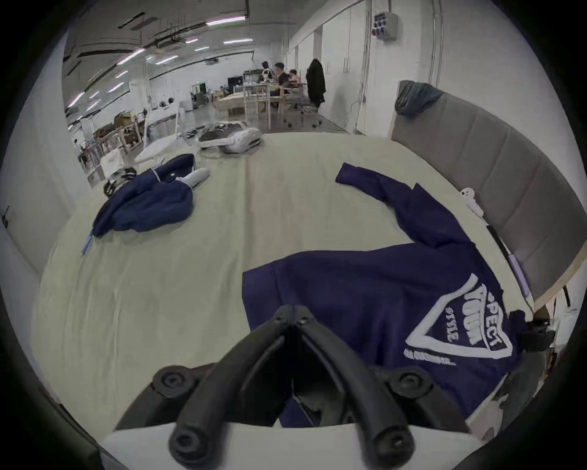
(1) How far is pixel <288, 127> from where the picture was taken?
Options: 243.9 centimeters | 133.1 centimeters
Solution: 243.9 centimeters
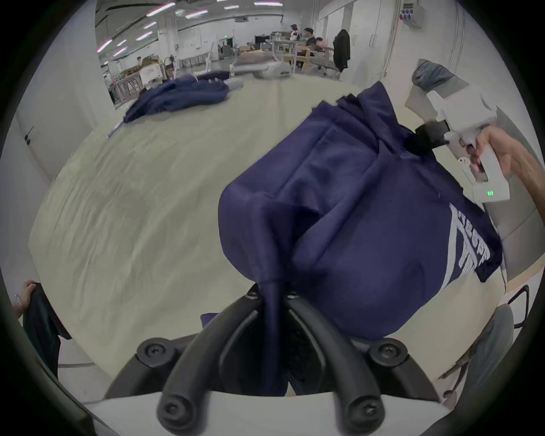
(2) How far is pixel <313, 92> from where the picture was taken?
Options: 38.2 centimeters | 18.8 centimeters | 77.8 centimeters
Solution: 38.2 centimeters
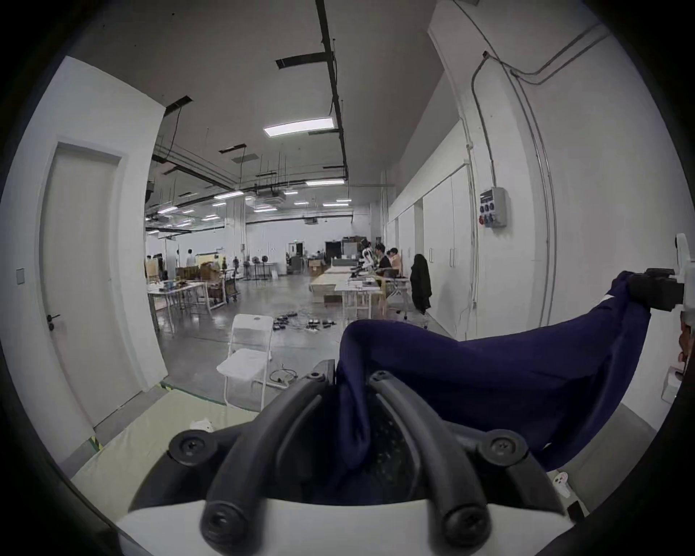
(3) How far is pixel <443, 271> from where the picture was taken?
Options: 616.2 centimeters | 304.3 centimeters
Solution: 304.3 centimeters
